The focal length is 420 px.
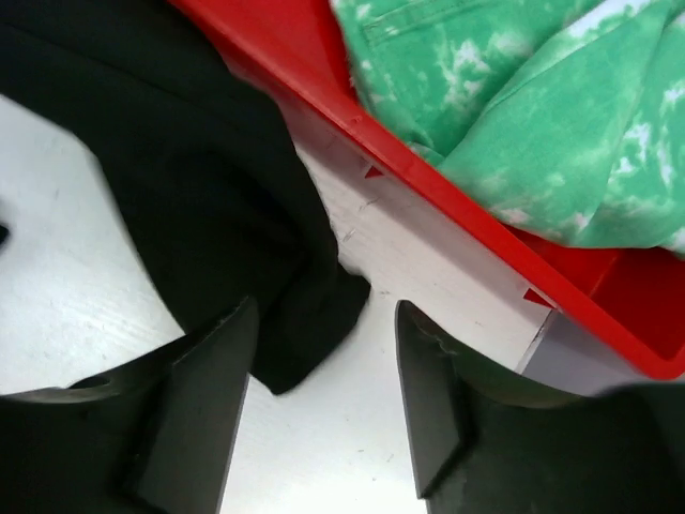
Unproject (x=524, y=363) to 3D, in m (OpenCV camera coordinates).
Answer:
(0.141, 0.078, 0.324)

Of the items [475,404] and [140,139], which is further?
[140,139]

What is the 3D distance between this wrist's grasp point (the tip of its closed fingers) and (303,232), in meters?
0.087

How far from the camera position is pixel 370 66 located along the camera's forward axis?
23.2 cm

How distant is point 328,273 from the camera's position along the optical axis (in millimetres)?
242

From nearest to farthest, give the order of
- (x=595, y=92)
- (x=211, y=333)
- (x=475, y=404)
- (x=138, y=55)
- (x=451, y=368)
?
(x=475, y=404), (x=451, y=368), (x=211, y=333), (x=138, y=55), (x=595, y=92)

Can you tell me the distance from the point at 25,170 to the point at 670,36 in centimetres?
35.1

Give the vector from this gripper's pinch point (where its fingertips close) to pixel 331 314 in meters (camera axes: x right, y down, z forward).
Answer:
(-0.001, 0.015, 0.110)

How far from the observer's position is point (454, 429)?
0.074m

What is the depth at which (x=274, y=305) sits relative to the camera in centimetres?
24.6

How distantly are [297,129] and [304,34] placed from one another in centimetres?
5.2

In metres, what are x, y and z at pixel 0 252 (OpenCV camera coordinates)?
(-0.182, -0.006, 0.220)

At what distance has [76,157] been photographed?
223 millimetres

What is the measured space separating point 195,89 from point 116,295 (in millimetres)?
124

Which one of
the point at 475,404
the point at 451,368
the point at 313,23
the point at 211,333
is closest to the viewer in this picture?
the point at 475,404

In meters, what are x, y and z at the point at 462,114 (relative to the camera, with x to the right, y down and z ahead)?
(0.074, -0.091, 0.256)

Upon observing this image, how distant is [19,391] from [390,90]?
0.269 m

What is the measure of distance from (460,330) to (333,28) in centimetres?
21.3

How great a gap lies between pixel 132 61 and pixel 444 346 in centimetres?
18.8

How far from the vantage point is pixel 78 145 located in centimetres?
22.3

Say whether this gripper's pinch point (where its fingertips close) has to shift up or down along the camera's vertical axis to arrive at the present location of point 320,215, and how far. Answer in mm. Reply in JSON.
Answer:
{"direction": "up", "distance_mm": 43}

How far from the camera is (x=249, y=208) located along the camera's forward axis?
227 mm

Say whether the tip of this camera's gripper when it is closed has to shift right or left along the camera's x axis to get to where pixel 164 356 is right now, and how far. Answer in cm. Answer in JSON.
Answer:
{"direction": "left", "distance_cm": 3.3}

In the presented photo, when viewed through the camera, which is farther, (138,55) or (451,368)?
(138,55)

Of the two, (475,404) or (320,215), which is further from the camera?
(320,215)

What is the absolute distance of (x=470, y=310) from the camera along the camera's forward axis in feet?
0.981

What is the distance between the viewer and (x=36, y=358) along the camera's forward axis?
0.760 ft
